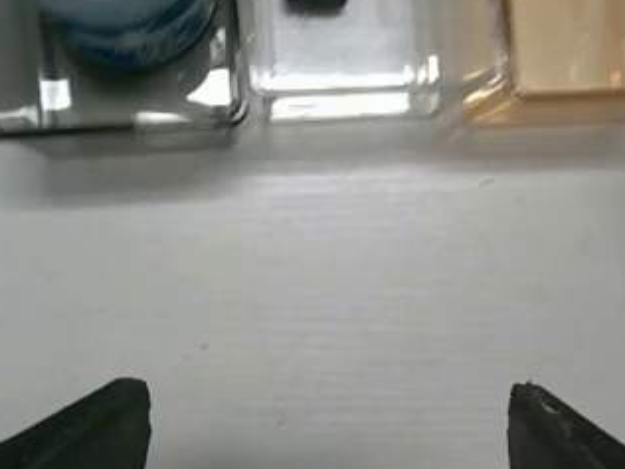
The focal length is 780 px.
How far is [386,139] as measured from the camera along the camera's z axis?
0.309m

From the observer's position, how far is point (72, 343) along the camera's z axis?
0.296 m

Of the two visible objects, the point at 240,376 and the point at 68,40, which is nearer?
the point at 68,40

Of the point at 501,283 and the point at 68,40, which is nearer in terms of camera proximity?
the point at 68,40

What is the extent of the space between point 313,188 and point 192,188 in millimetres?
46

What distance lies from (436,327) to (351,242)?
4.8cm

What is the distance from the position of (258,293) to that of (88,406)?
0.583ft

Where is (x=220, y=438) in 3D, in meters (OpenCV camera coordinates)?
(-0.036, 0.079, 0.299)

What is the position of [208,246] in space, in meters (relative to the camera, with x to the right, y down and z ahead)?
(-0.040, 0.005, 0.302)

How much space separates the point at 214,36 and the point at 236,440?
0.508ft

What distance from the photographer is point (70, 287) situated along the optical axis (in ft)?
0.974

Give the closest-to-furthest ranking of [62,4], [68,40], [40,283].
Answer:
[62,4] < [68,40] < [40,283]

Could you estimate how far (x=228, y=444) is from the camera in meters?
0.299

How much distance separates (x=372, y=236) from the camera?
1.008 ft

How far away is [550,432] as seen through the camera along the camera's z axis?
0.113 m

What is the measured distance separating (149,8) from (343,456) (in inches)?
6.97

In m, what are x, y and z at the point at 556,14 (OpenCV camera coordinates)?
(0.099, -0.088, 0.317)

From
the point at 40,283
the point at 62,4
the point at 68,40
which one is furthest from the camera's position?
the point at 40,283

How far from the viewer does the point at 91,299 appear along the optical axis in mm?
297

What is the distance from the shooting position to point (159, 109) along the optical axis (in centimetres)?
30.1

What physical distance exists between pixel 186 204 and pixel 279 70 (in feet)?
0.206

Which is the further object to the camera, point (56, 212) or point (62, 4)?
point (56, 212)

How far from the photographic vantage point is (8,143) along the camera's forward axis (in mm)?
297
